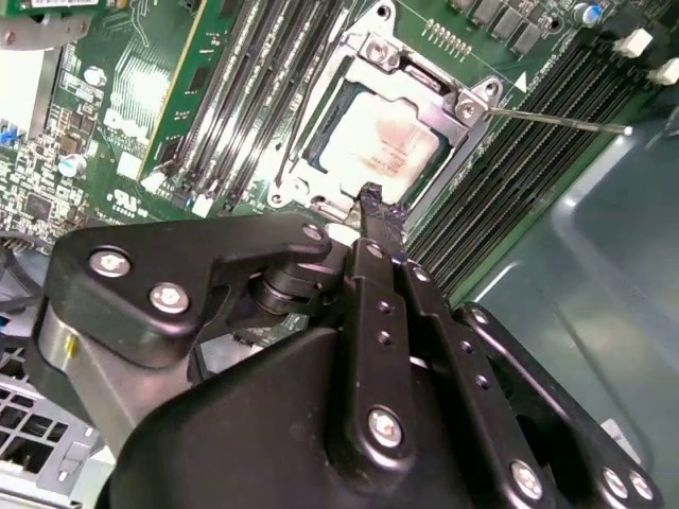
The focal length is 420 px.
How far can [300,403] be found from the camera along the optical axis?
2.69 inches

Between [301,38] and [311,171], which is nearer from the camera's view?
[301,38]

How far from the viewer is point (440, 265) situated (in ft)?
0.74

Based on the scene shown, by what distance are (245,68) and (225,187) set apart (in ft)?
0.18

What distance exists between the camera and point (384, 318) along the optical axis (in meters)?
0.09

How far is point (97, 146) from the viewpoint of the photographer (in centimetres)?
19.5

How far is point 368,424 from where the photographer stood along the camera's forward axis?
61 mm

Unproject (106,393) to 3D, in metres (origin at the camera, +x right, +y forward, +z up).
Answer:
(-0.036, 0.065, -0.022)

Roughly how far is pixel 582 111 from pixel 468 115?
0.05 metres

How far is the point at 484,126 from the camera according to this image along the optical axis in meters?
0.19

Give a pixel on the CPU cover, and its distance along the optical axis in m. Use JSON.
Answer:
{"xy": [366, 50], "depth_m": 0.168}

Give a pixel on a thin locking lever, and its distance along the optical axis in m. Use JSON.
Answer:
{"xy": [552, 120], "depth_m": 0.142}

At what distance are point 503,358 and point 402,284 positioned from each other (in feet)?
0.11

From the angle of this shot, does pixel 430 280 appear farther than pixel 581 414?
Yes

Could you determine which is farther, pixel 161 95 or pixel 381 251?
pixel 161 95

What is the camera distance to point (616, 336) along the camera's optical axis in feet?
0.49

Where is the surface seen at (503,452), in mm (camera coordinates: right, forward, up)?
(27, 67, -32)

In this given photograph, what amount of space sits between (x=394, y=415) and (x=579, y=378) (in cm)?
12.4

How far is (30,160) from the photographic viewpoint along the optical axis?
19.8 cm
